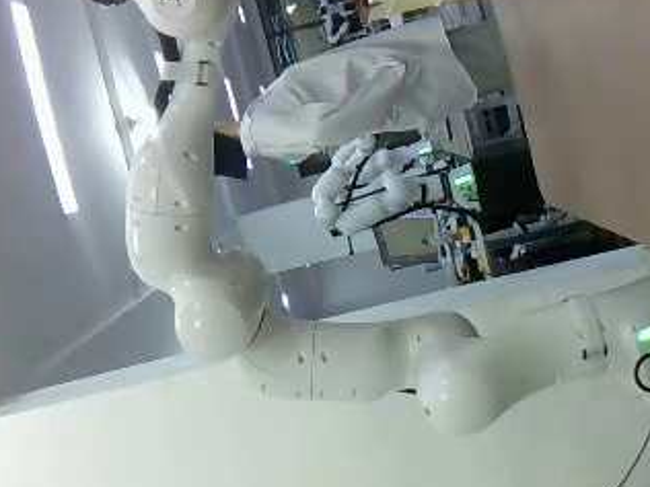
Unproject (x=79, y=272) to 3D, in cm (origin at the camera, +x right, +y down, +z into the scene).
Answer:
(-102.8, 10.2, 298.4)

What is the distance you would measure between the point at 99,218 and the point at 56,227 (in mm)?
396

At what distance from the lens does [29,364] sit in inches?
96.19

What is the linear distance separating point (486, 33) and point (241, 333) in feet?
4.590

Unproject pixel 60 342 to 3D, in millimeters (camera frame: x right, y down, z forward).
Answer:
(-1010, 356, 2682)

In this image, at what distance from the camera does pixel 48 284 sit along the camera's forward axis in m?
2.701

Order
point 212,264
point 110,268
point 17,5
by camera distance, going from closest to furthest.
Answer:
point 212,264, point 17,5, point 110,268

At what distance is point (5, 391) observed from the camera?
225.0 cm

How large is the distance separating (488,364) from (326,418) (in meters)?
1.067

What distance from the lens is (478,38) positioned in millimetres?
1982

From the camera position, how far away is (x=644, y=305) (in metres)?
0.924

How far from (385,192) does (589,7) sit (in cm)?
242.1

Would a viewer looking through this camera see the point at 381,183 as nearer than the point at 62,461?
No

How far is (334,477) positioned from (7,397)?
113.5 cm

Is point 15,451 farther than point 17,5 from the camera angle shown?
No

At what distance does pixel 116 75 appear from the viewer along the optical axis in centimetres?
380.3

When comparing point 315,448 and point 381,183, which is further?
point 381,183

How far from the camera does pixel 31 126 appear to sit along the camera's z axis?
286.4 centimetres

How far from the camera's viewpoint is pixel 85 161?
327.1 centimetres

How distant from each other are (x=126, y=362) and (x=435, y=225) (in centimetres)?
150.1

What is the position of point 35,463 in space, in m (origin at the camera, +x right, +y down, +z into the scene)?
(-0.853, 0.623, 1.983)

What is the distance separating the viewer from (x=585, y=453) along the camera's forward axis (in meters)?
1.904

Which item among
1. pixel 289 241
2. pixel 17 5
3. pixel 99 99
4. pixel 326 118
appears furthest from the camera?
pixel 289 241
